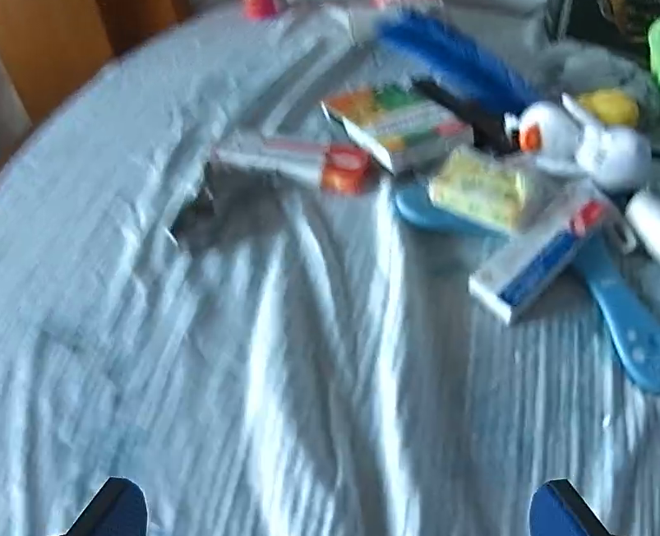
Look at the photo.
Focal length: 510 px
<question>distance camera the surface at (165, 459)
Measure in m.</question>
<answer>About 0.296 metres</answer>
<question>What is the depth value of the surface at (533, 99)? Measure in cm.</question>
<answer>About 44.0 centimetres</answer>
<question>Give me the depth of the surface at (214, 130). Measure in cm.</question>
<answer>About 51.3 centimetres</answer>
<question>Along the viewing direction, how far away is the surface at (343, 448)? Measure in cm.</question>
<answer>About 29.1 centimetres</answer>
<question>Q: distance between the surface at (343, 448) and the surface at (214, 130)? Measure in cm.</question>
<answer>About 36.2 centimetres</answer>
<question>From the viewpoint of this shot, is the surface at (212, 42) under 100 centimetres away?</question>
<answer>Yes</answer>
